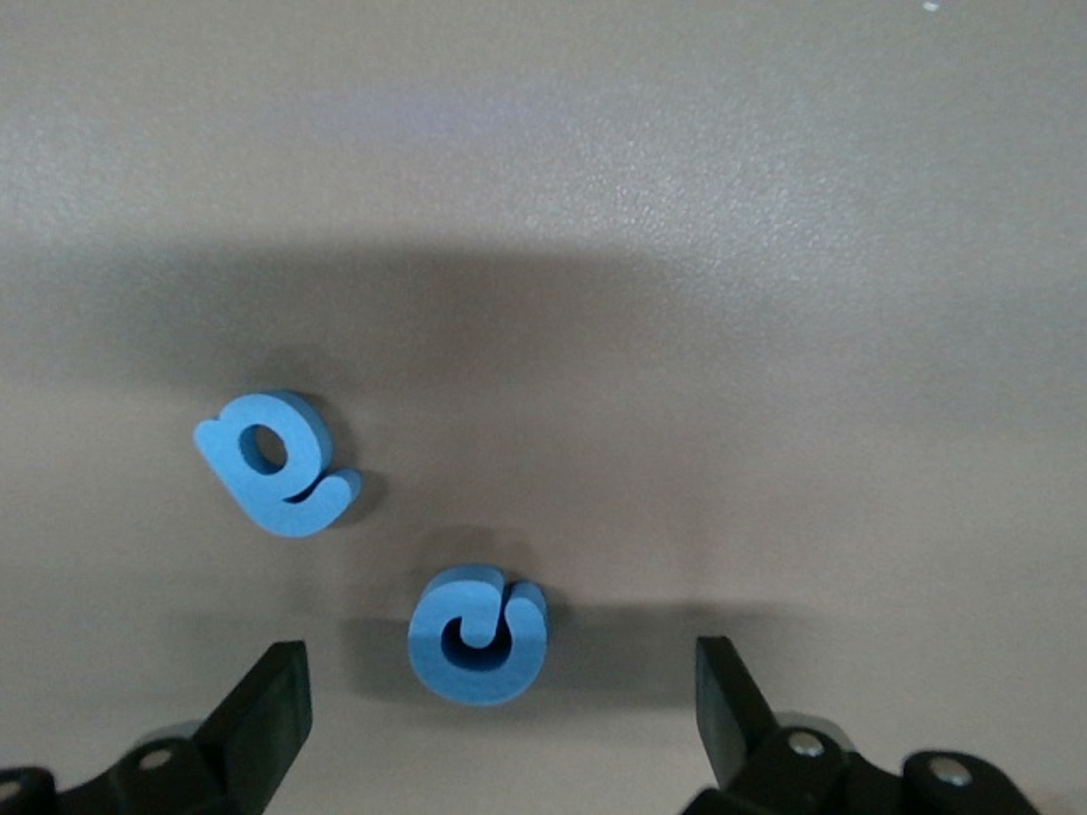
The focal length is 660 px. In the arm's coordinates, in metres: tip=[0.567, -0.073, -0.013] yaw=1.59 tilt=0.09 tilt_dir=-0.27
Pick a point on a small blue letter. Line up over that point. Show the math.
Small blue letter: pixel (478, 635)
Spot straight below the gripper: (504, 649)
Gap right in the image ~ -0.005 m
Gap up in the image ~ 0.012 m
Image right, in the arm's axes = (cos(yaw), sin(yaw)) = (cos(1.59), sin(1.59)) = (-0.019, 1.000)
Image up, in the arm's axes = (-sin(yaw), cos(yaw)) = (-1.000, -0.019)
Move = gap right * image right + gap up * image up = -0.005 * (-0.019, 1.000) + 0.012 * (-1.000, -0.019) = (-0.012, -0.005) m
New position = tip + move = (0.567, -0.073) + (-0.012, -0.005) = (0.555, -0.078) m
Distance to move = sqrt((-0.012)**2 + (-0.005)**2) = 0.013 m
Lined up to begin with (within 0.02 m)? 0.013 < 0.02, so yes
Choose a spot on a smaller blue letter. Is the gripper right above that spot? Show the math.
Smaller blue letter: pixel (292, 500)
Spot straight below the gripper: (504, 649)
Gap right in the image ~ -0.044 m
Gap up in the image ~ 0.043 m
Image right, in the arm's axes = (cos(yaw), sin(yaw)) = (cos(1.59), sin(1.59)) = (-0.019, 1.000)
Image up, in the arm's axes = (-sin(yaw), cos(yaw)) = (-1.000, -0.019)
Move = gap right * image right + gap up * image up = -0.044 * (-0.019, 1.000) + 0.043 * (-1.000, -0.019) = (-0.042, -0.045) m
New position = tip + move = (0.567, -0.073) + (-0.042, -0.045) = (0.525, -0.118) m
Distance to move = sqrt((-0.042)**2 + (-0.045)**2) = 0.062 m
Lined up (within 0.02 m)? 0.062 >= 0.02, so no
